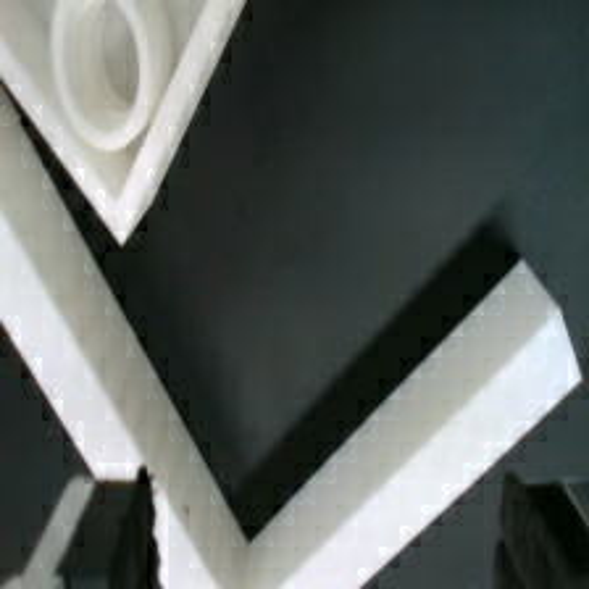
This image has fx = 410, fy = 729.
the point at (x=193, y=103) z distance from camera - 6 inches
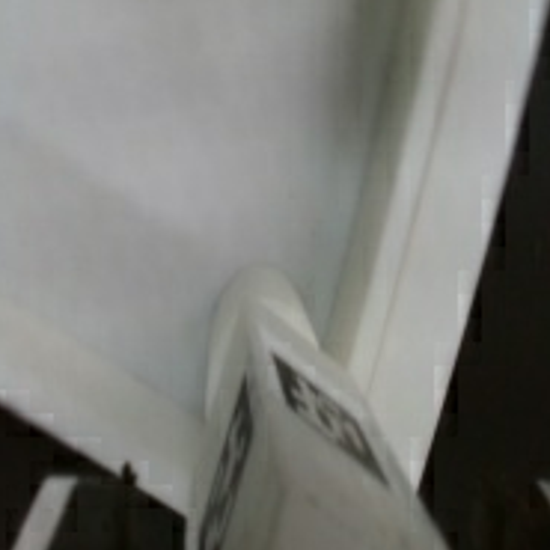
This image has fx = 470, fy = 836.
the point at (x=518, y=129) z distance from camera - 6 inches
